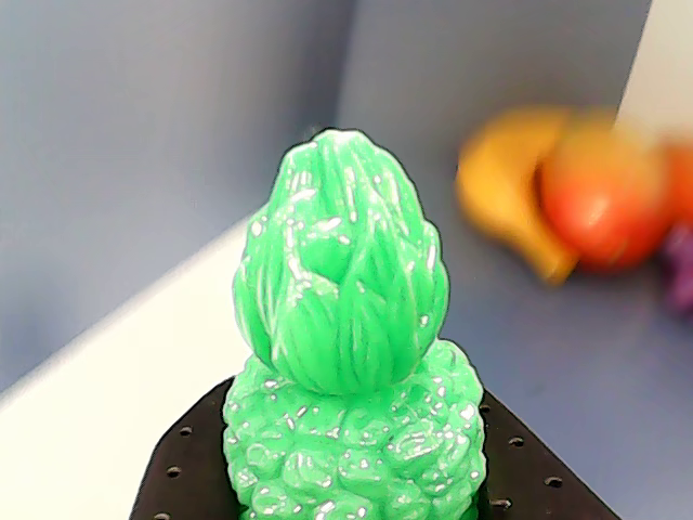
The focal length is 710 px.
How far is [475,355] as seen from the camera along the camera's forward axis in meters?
0.283

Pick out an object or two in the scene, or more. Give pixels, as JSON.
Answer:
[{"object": "pineapple", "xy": [352, 460]}]

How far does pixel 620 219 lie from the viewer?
0.309 meters

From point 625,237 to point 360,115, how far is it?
150 millimetres

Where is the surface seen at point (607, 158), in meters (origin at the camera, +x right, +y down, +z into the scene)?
(0.111, -0.046, 0.328)

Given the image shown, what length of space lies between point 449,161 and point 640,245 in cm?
13.1

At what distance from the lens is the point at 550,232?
1.062ft

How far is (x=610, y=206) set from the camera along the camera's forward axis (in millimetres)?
310

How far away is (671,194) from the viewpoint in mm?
331

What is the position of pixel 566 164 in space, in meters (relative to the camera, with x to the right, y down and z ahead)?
(0.092, -0.043, 0.331)

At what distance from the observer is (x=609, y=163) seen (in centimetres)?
32.5

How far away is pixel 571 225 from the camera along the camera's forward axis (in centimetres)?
31.5

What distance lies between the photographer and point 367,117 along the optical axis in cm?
37.7
